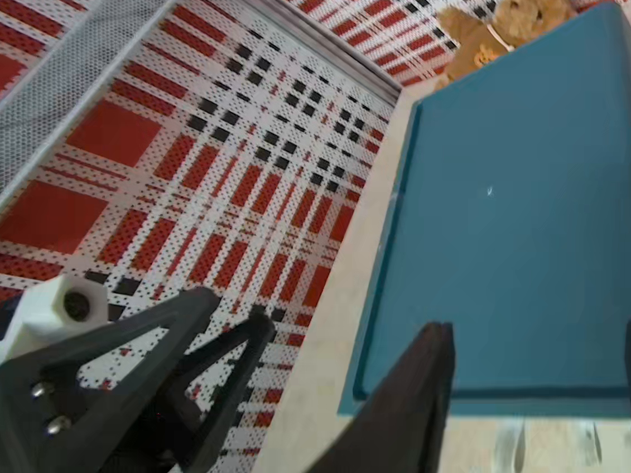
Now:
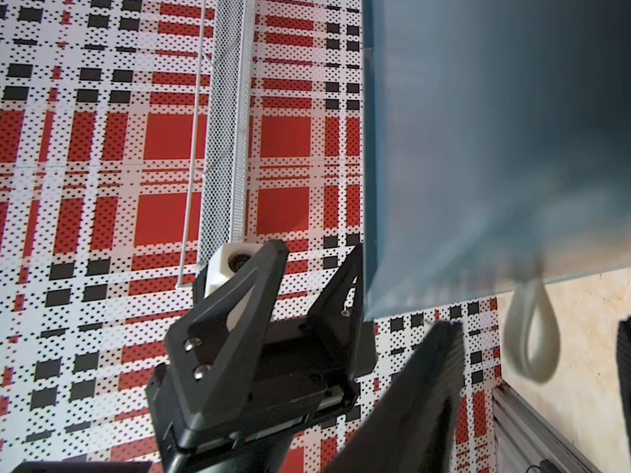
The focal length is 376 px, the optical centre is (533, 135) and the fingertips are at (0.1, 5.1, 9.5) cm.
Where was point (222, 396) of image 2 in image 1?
[82, 461]
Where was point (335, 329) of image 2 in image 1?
[182, 414]
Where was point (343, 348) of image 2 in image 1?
[192, 437]
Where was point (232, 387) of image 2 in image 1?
[93, 453]
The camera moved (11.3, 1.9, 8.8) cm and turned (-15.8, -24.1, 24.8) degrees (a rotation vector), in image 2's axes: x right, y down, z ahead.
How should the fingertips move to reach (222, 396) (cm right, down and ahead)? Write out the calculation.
In image 1: (82, 461)
Lens distortion: small
With the camera's turn undone = (82, 461) rotated by (15.8, 24.1, -24.8) degrees = (471, 334)
Shift in x = 471 - 222 = 249 px
Pixels from centre = 471 - 533 = -62 px
Depth = (focal length · move right - pixels from centre · move ahead) / shift = (376 · 11.3 - (-62) · 8.8) / 249 = (4248.8 - (-545.6)) / 249 = 4794.4 / 249 = 19.3 cm
Right of the camera ≈ -16.1 cm
Down from the camera ≈ 12.6 cm
From the fingertips = (right, down, depth) - fingertips = (-16.1, 12.6, 19.3) - (0.1, 5.1, 9.5) = (-16.2, 7.5, 9.8) cm
Between the fingers? no
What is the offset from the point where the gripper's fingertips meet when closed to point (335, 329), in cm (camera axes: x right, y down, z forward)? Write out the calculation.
In image 1: (182, 414)
Lens distortion: small
With the camera's turn undone = (182, 414) rotated by (15.8, 24.1, -24.8) degrees = (507, 301)
Shift in x = 507 - 335 = 172 px
Pixels from centre = 507 - 533 = -26 px
Depth = (focal length · move right - pixels from centre · move ahead) / shift = (376 · 11.3 - (-26) · 8.8) / 172 = (4248.8 - (-228.8)) / 172 = 4477.6 / 172 = 26.0 cm
Right of the camera ≈ -13.8 cm
Down from the camera ≈ 12.6 cm
From the fingertips = (right, down, depth) - fingertips = (-13.8, 12.6, 26.0) - (0.1, 5.1, 9.5) = (-13.9, 7.5, 16.5) cm
Between the fingers? no
